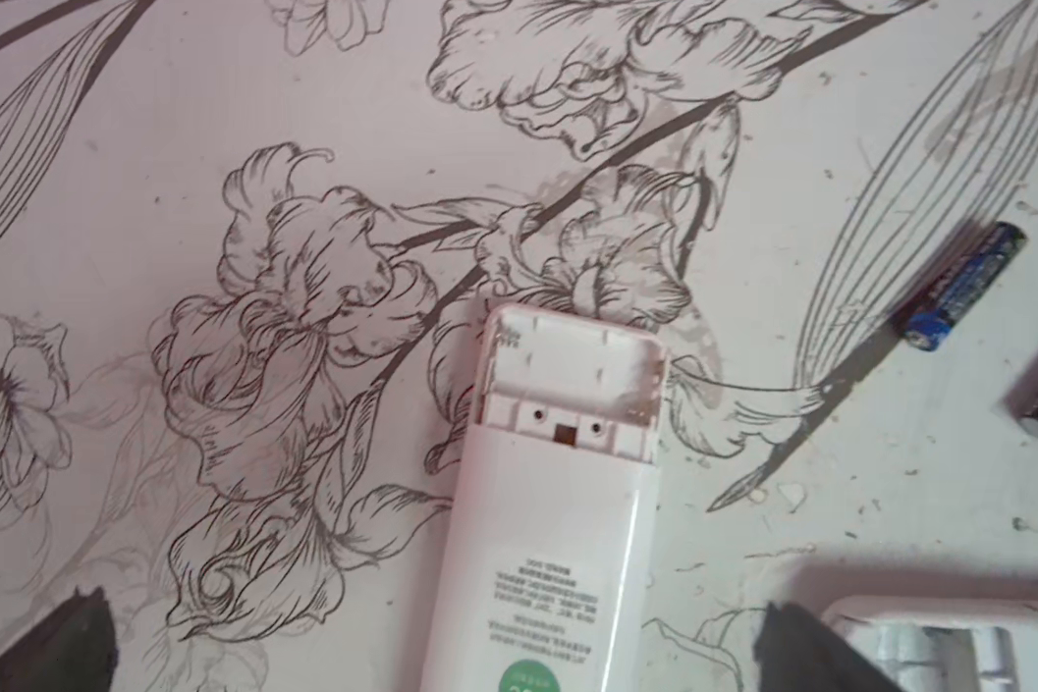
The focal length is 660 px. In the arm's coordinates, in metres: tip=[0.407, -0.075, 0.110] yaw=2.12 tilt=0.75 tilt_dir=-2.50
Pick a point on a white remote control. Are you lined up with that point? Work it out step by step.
White remote control: pixel (534, 575)
Where the gripper would land if it went straight down: (450, 565)
Offset right in the picture ~ 0.022 m
Offset up in the picture ~ -0.003 m
Picture right, in the arm's axes = (cos(yaw), sin(yaw)) = (cos(2.12), sin(2.12)) = (-0.522, 0.853)
Picture up, in the arm's axes = (-sin(yaw), cos(yaw)) = (-0.853, -0.522)
Move = offset right * picture right + offset up * picture up = 0.022 * (-0.522, 0.853) + (-0.003) * (-0.853, -0.522) = (-0.009, 0.020) m
Goal = tip + move = (0.407, -0.075) + (-0.009, 0.020) = (0.398, -0.055) m
Length of the move = sqrt((-0.009)**2 + 0.020**2) = 0.022 m
Lined up (within 0.02 m)? 0.022 >= 0.02, so no
